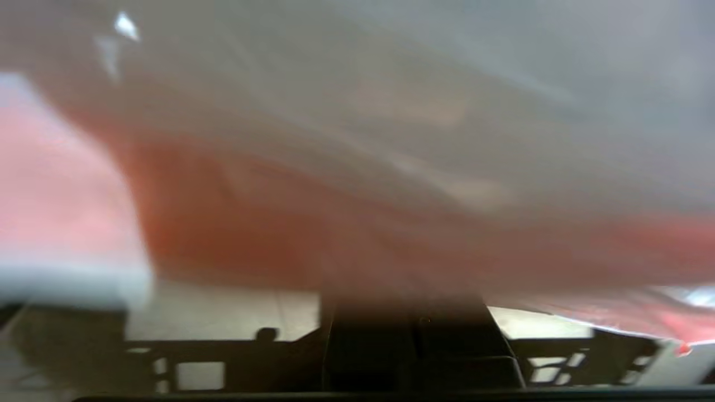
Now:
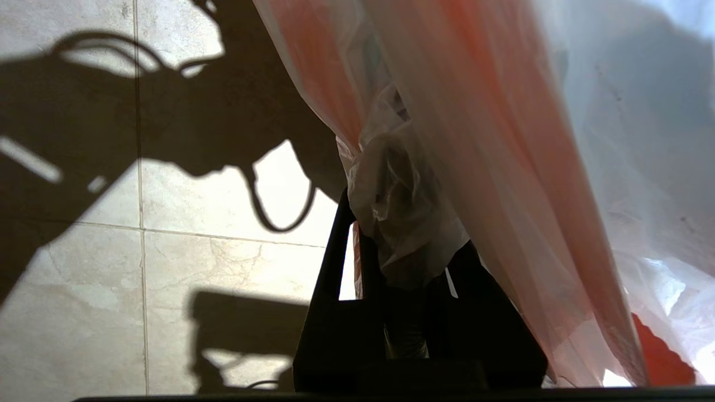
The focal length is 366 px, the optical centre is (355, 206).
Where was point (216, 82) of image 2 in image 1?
out of view
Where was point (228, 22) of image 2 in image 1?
out of view
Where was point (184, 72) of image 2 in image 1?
out of view
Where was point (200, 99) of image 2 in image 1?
out of view
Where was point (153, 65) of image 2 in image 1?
out of view
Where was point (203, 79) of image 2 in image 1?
out of view
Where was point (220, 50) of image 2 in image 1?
out of view
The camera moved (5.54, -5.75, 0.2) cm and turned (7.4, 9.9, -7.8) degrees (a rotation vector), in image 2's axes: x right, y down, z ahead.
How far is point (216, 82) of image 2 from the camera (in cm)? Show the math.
Same point in image 1: out of view, so can't triangulate
Estimated depth ≈ 32.4 cm
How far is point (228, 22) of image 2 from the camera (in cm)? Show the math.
Same point in image 1: out of view, so can't triangulate
Estimated depth ≈ 30.5 cm
